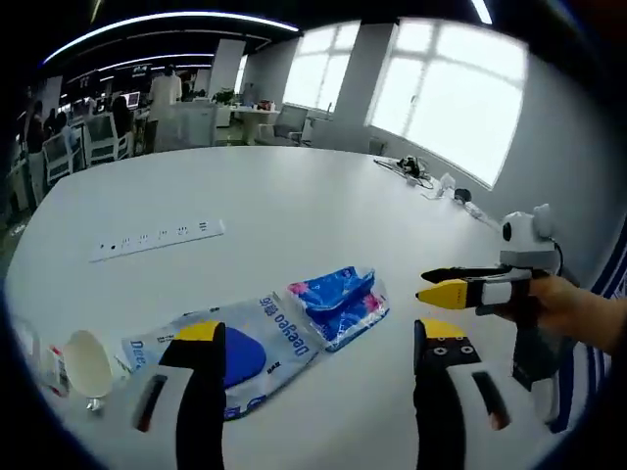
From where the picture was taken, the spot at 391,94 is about 2014 mm away.
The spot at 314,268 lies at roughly 342 mm from the camera.
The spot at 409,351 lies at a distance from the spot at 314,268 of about 202 mm.
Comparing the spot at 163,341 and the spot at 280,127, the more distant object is the spot at 280,127.
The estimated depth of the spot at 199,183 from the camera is 478 mm.
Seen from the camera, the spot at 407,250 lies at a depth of 460 mm.
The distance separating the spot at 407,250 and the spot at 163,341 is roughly 494 mm.
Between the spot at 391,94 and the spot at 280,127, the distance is 1559 mm.
